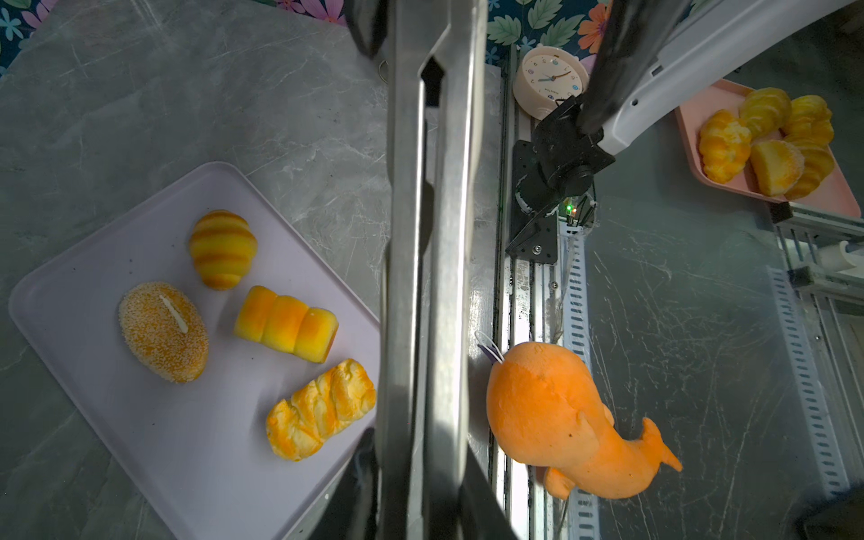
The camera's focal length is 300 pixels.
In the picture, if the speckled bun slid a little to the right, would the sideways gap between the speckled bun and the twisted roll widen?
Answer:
No.
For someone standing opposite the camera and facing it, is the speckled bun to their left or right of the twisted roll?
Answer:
Right.
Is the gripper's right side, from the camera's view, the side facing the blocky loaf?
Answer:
No.
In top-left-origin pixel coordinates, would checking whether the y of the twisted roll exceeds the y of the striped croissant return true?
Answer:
Yes.
